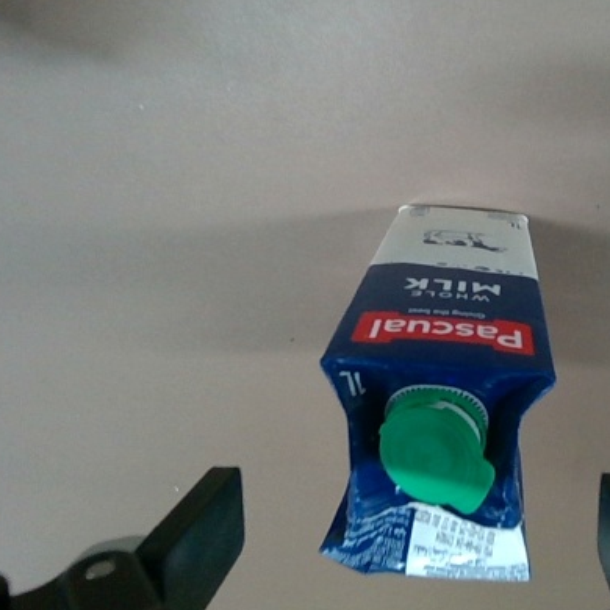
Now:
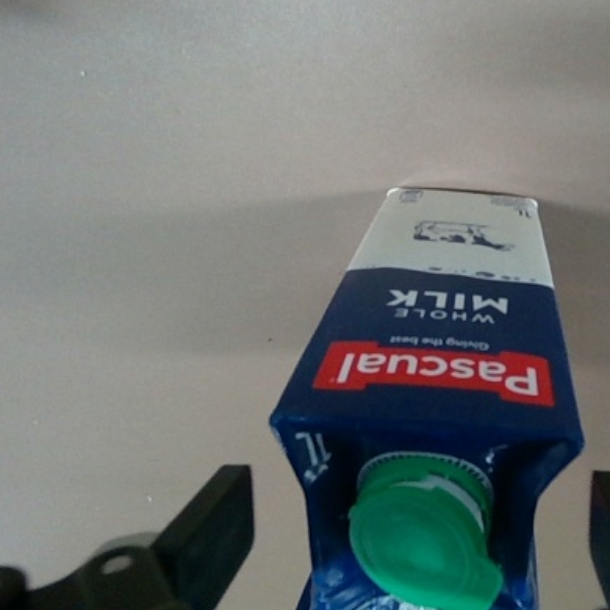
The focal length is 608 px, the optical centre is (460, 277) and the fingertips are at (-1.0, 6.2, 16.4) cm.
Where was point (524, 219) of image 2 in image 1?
[515, 230]
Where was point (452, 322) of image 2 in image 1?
[456, 300]
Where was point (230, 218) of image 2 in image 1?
[261, 231]
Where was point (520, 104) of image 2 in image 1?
[512, 134]
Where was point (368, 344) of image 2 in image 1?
[391, 313]
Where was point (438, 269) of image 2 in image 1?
[444, 264]
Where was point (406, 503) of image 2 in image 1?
[423, 419]
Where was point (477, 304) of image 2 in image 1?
[476, 288]
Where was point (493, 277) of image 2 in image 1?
[489, 270]
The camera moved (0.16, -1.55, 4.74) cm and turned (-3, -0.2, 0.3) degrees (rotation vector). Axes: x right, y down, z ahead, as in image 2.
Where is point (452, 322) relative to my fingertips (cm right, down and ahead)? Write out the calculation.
In image 1: (456, 300)
Lens distortion: small
With the camera's turn undone = (456, 300) rotated by (3, 0.2, -0.3) degrees = (458, 268)
Parallax in y = 268 - 322 = -54 px
Pixels from centre = 268 - 277 = -9 px
Depth = (focal length * move down - pixels from centre * move ahead) / parallax = (608 * (-1.55) - (-9) * 4.74) / (-54) = (-942.4 - (-42.66)) / (-54) = -899.74 / (-54) = 16.7 cm
Right of the camera = (x - centre x) * depth / focal length = (452 - 460) * 16.7 / 608 = -0.2 cm
Down from the camera = (y - centre y) * depth / focal length = (322 - 277) * 16.7 / 608 = 1.2 cm
Offset = (right, down, depth) - fingertips = (-0.2, 1.2, 16.7) - (-1.0, 6.2, 16.4) = (0.8, -5.0, 0.3) cm
Between the fingers? no
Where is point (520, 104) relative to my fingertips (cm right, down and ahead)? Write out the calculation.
In image 1: (512, 134)
Lens distortion: small
With the camera's turn undone = (512, 134) rotated by (3, 0.2, -0.3) degrees = (514, 100)
Parallax in x = 514 - 520 = -6 px, too small to triangulate
Estimated depth ≈ 28.5 cm
Right of the camera = (x - centre x) * depth / focal length = (520 - 460) * 28.5 / 608 = 2.8 cm
Down from the camera = (y - centre y) * depth / focal length = (104 - 277) * 28.5 / 608 = -8.1 cm
Offset = (right, down, depth) - fingertips = (2.8, -8.1, 28.5) - (-1.0, 6.2, 16.4) = (3.8, -14.3, 12.1) cm
Between the fingers? no
